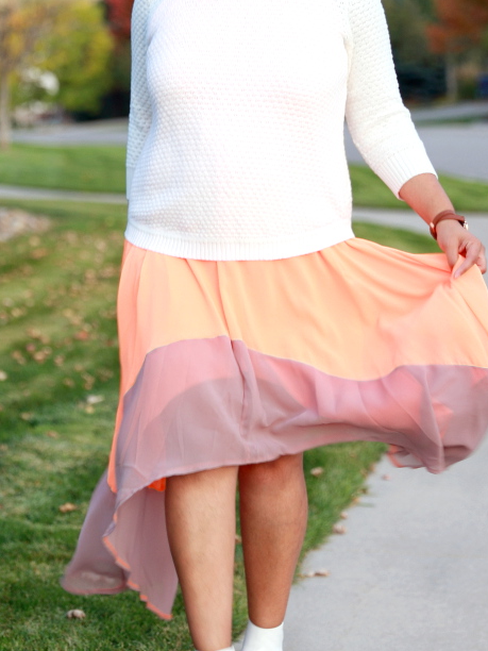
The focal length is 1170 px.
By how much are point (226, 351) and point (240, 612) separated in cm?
108

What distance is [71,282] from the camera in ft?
28.6

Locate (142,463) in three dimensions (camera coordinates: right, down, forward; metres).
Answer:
(-0.20, 0.28, 2.35)

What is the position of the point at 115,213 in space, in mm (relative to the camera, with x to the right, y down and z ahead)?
(-1387, -1209, 12578)

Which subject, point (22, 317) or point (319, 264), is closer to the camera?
point (319, 264)

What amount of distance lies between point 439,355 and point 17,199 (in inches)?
478

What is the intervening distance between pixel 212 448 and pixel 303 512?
378 mm

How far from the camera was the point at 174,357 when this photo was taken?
2369mm

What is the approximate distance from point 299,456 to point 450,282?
506 millimetres

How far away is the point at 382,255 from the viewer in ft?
8.47

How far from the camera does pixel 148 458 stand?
2348mm

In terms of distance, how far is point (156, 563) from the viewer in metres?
2.68

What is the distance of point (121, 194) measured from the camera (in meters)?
15.5

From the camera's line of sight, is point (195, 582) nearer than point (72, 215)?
Yes

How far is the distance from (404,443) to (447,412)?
0.13 metres

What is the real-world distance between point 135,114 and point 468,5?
3954 centimetres

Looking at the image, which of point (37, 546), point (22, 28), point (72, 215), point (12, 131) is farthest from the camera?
point (12, 131)

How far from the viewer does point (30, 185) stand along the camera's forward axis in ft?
54.2

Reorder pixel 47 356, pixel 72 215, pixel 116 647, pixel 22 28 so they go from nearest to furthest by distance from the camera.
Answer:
pixel 116 647
pixel 47 356
pixel 72 215
pixel 22 28

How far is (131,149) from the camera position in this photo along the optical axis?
2.65m

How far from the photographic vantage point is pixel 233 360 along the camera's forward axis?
2399 millimetres

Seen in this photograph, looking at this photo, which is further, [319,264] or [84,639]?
[84,639]

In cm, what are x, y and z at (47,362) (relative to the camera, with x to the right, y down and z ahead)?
(-109, 20, 649)
